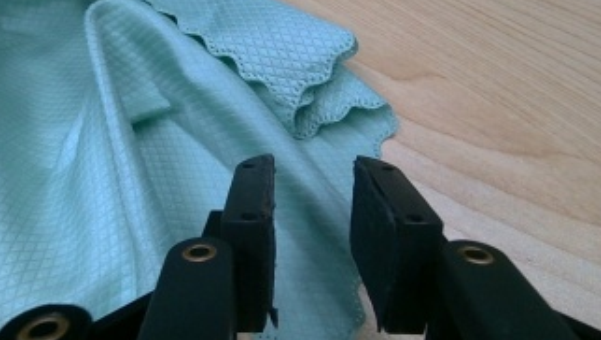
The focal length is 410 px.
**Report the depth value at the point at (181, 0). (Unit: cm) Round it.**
Roughly 16 cm.

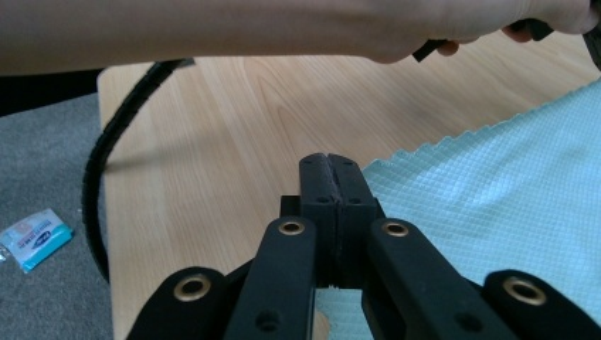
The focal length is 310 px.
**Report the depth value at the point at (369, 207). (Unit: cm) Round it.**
Roughly 8 cm.

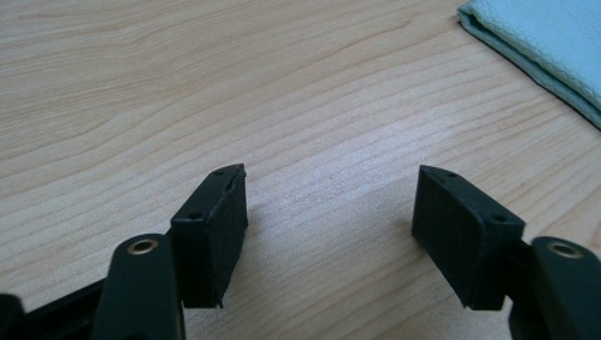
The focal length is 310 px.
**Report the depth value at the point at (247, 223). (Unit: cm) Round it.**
Roughly 11 cm.

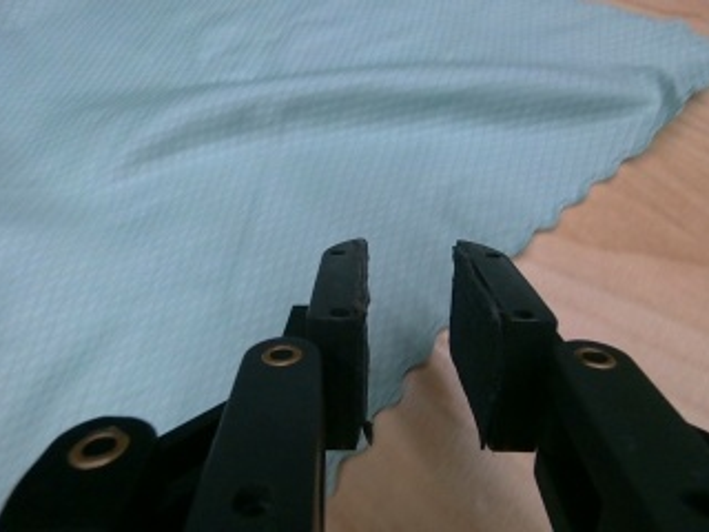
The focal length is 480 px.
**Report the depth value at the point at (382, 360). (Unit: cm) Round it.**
Roughly 12 cm.

